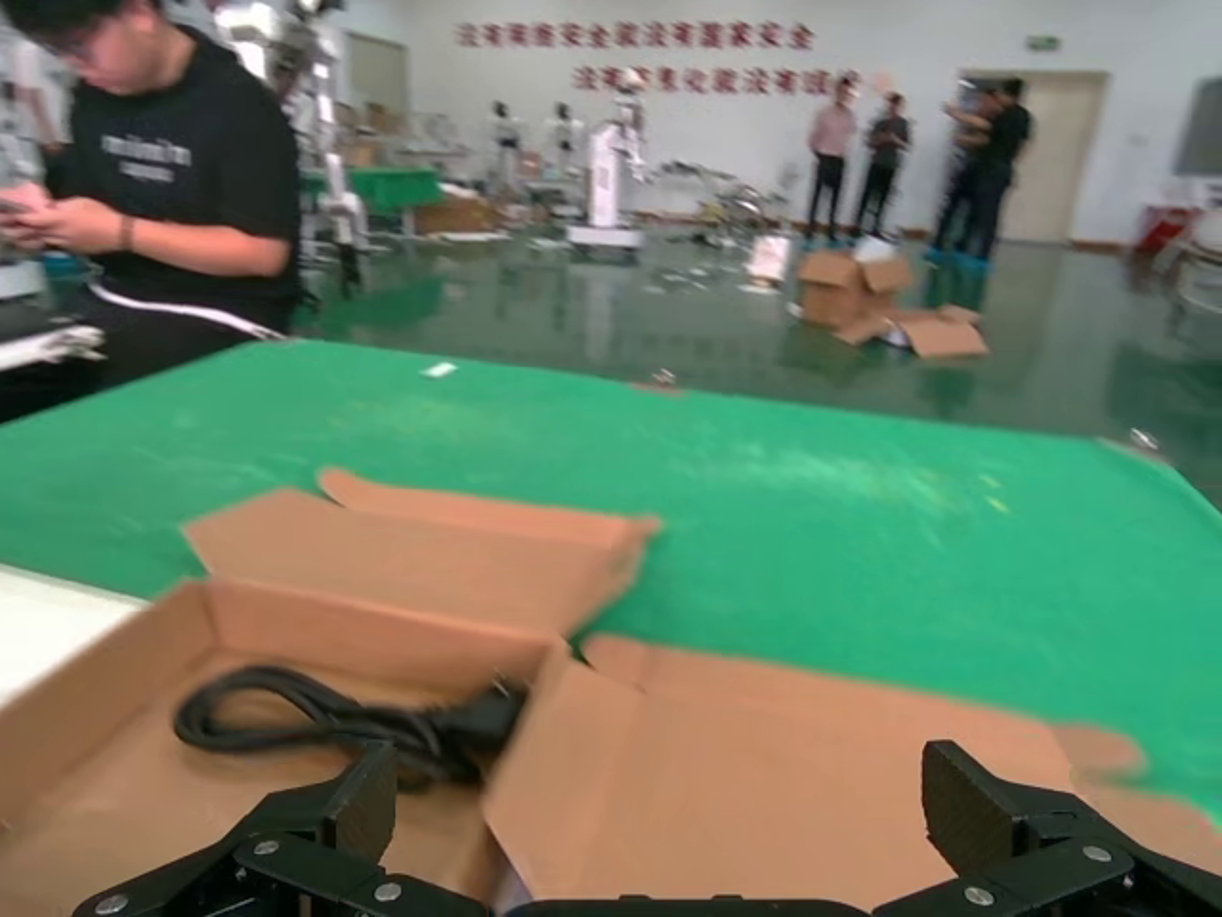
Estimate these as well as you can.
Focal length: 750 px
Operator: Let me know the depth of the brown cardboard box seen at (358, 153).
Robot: 6350mm
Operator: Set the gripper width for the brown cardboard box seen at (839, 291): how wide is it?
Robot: 300mm
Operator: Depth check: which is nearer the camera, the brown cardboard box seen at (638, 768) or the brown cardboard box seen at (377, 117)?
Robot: the brown cardboard box seen at (638, 768)
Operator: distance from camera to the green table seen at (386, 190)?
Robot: 6153mm
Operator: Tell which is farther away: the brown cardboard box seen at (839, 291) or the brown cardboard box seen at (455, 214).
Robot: the brown cardboard box seen at (455, 214)
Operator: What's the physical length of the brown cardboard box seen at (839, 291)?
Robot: 500mm
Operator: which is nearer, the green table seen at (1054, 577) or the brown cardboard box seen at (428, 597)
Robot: the brown cardboard box
